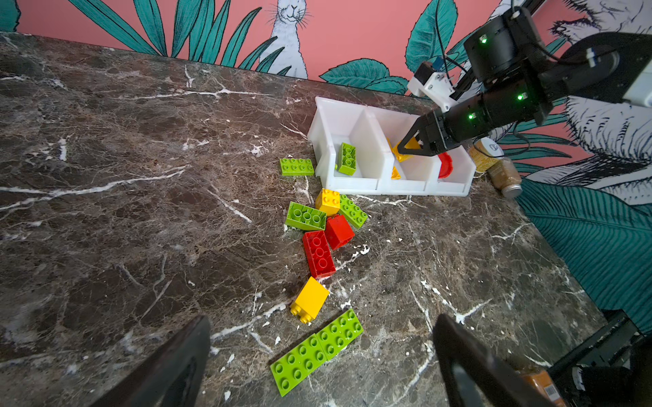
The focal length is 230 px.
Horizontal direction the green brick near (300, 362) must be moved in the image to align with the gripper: right.
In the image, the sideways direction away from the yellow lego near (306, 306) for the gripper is right.
